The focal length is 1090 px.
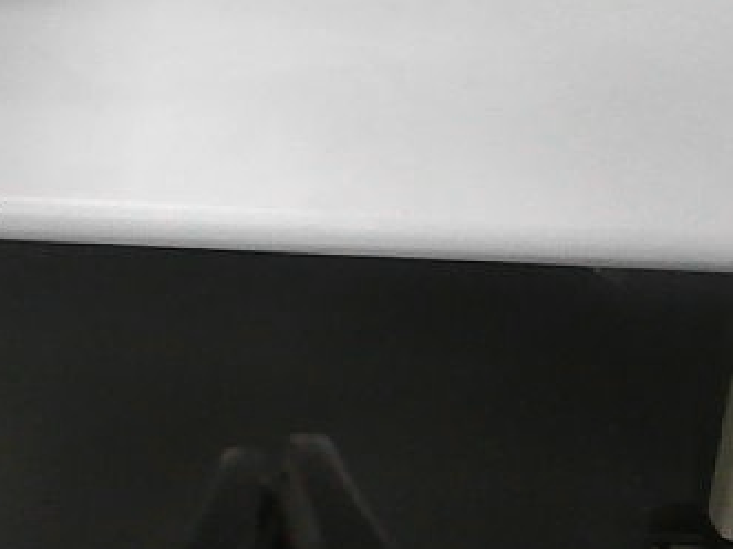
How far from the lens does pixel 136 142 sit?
39.7 centimetres

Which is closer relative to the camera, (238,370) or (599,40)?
(599,40)

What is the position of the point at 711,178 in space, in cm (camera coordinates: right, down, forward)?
(12.5, -3.5, 41.2)

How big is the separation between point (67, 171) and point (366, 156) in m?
0.110

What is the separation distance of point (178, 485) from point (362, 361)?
0.747ft

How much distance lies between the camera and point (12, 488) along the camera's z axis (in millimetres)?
1074

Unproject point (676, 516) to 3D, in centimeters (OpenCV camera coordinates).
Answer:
(29.9, 23.5, 111.2)

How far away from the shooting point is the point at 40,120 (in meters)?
0.397

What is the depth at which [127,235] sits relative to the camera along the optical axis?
0.389 metres

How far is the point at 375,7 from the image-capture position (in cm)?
42.8

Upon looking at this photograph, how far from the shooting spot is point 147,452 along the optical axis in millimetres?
1099

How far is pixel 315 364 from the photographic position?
3.757 ft

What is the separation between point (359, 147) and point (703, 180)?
0.125m

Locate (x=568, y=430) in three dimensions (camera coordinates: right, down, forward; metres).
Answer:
(0.202, 0.157, 1.139)

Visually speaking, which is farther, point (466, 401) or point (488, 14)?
point (466, 401)

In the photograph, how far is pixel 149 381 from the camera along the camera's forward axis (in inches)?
44.24

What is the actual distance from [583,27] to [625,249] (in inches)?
3.66

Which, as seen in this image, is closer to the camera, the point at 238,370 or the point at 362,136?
the point at 362,136

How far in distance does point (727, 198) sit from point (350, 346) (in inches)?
30.20

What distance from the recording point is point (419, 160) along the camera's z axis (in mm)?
404

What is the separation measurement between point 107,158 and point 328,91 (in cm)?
8.7
